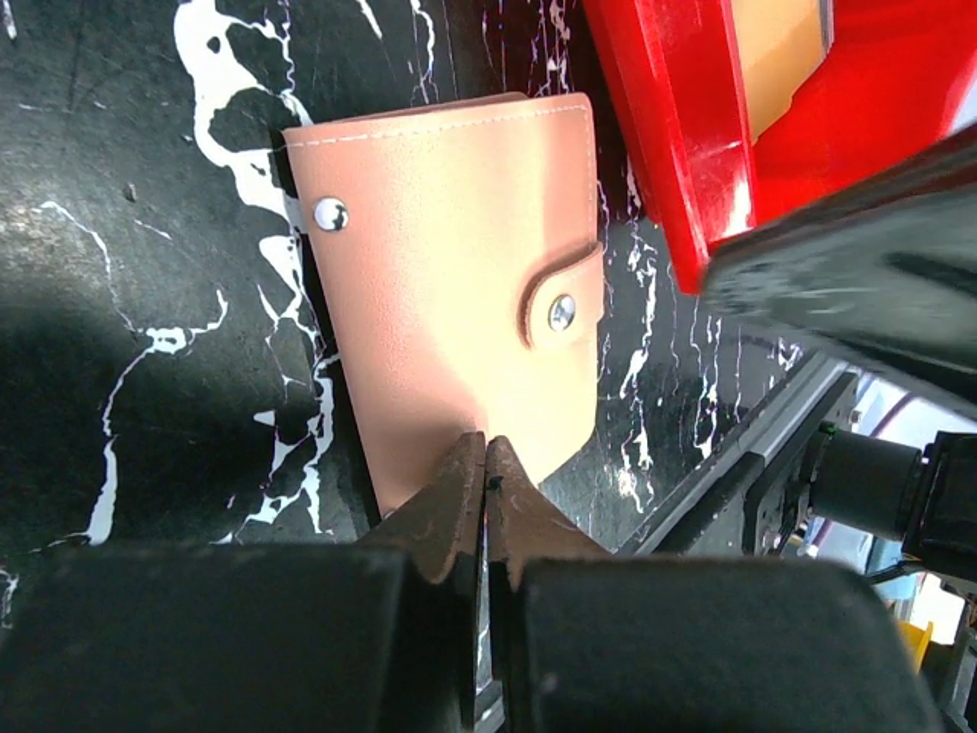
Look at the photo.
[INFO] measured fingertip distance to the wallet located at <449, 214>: 5.8 centimetres
